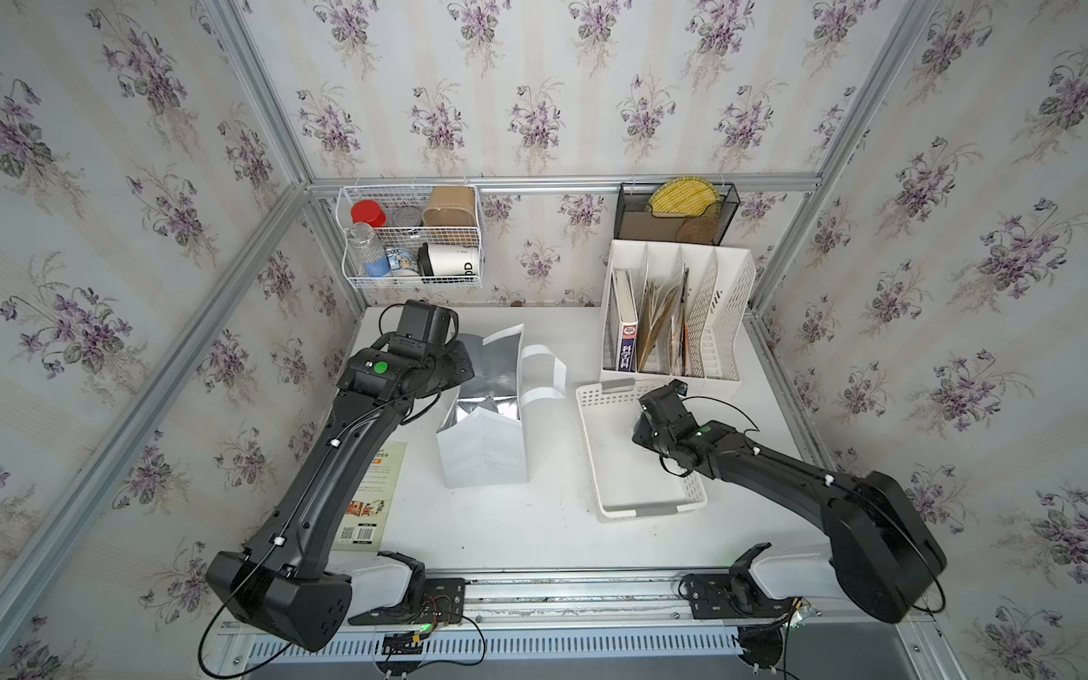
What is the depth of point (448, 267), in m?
0.945
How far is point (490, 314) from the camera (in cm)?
125.1
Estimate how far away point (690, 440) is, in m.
0.638
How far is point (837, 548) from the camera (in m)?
0.446
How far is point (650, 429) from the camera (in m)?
0.729
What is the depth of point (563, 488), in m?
0.882
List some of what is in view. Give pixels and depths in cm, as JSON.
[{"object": "purple white spine book", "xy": [624, 294], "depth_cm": 90.8}]
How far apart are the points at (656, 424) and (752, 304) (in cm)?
75.2
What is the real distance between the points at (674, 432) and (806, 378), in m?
0.612
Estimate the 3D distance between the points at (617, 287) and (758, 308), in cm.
58.8
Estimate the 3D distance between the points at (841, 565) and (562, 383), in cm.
48.6
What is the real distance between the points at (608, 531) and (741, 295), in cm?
62.5
